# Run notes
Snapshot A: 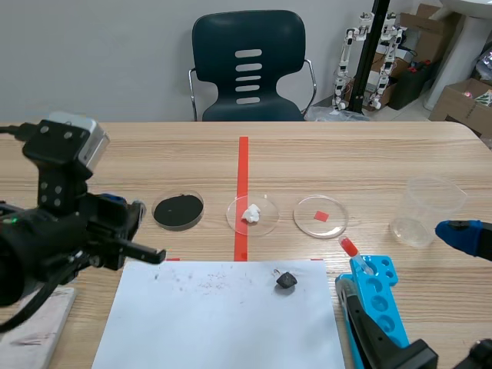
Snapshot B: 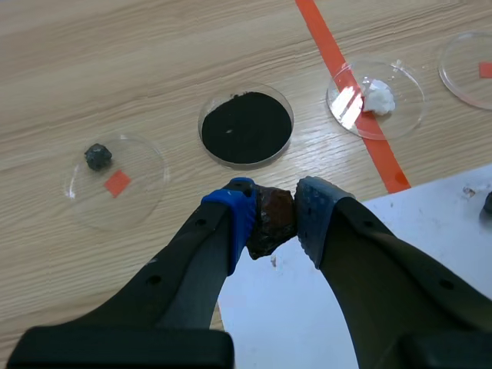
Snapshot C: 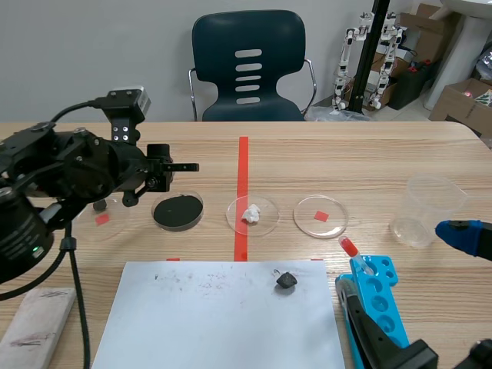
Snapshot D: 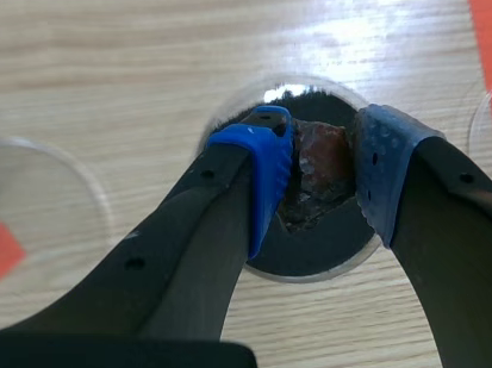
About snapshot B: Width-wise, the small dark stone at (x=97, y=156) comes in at 0.9in.
